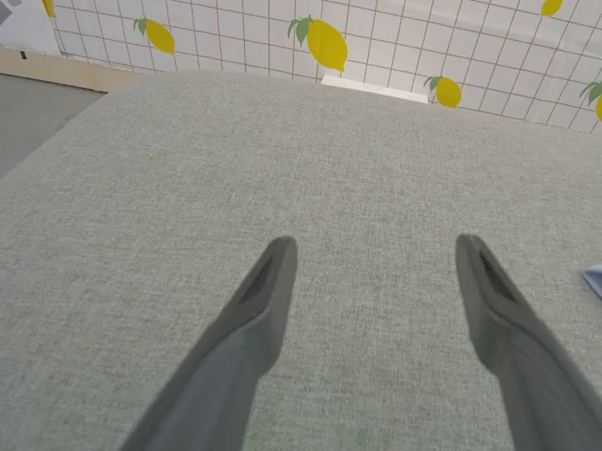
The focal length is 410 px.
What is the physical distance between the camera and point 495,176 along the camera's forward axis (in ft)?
0.795

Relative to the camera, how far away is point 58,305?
0.170m

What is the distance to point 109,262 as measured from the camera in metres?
0.187

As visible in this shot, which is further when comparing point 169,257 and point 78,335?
point 169,257

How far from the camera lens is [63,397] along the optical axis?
0.472 ft

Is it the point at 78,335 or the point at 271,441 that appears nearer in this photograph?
the point at 271,441

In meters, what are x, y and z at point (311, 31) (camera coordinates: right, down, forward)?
(0.019, -0.352, 0.744)

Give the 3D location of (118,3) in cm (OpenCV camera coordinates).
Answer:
(-33.2, -40.7, 79.1)

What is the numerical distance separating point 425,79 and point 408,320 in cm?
69.1

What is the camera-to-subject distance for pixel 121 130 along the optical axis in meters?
0.270

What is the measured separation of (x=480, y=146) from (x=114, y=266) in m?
0.227

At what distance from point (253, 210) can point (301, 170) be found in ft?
0.141

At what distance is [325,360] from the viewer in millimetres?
154

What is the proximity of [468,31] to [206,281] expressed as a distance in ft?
2.278

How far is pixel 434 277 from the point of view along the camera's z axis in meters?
0.183

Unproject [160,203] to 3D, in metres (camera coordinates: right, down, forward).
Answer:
(-0.069, -0.011, 0.217)

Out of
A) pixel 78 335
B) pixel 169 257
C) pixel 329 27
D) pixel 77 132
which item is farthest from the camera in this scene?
pixel 329 27

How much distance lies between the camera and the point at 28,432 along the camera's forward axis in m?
0.136

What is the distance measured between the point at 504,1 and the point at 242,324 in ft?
2.476

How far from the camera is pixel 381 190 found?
22.9 centimetres

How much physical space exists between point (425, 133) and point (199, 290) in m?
0.184

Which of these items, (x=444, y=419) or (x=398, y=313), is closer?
(x=444, y=419)

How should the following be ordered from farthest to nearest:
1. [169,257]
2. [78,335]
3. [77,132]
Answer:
[77,132], [169,257], [78,335]
